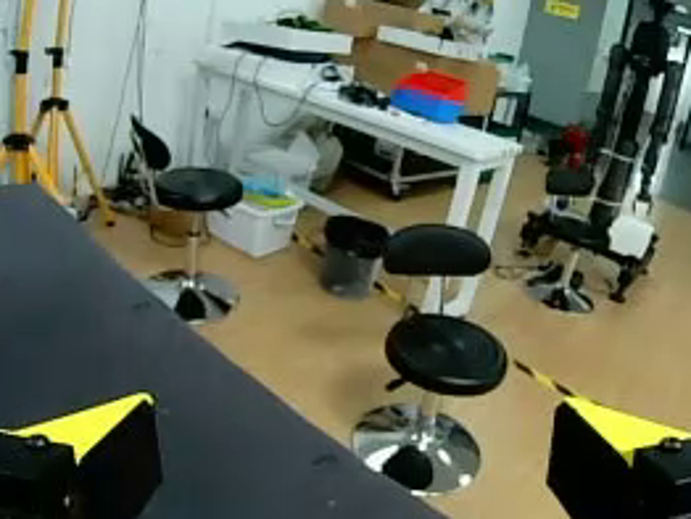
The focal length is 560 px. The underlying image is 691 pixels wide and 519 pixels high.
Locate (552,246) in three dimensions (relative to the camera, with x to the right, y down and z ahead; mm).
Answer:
(1285, -71, 3291)

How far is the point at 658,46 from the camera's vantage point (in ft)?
9.199

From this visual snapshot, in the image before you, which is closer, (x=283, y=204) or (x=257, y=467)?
(x=257, y=467)

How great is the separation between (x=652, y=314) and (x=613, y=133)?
1179 mm

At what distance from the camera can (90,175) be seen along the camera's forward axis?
228.0 cm

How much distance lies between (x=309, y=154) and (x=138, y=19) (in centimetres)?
123.6

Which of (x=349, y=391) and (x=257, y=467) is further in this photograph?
(x=349, y=391)

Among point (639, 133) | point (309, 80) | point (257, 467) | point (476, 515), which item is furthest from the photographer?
point (639, 133)

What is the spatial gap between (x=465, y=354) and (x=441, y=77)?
1.239 m

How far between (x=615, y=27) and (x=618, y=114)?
7.286 feet

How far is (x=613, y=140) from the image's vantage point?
309.3 centimetres

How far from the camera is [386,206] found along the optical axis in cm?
341.7

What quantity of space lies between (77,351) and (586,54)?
5.433 metres

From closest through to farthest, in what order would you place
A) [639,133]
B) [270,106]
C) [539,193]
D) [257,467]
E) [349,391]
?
1. [257,467]
2. [349,391]
3. [270,106]
4. [639,133]
5. [539,193]

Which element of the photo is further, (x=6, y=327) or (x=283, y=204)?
(x=283, y=204)

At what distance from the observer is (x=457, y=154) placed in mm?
1787

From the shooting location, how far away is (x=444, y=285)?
169.0cm

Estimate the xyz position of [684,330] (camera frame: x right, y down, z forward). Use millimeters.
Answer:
(1818, 415, 2584)

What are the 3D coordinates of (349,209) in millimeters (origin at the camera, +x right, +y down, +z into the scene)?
(23, -296, 3278)

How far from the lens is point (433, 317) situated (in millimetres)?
1521

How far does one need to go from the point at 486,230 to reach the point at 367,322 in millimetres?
641

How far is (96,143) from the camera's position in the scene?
2510 mm

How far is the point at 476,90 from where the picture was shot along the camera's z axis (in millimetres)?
3355
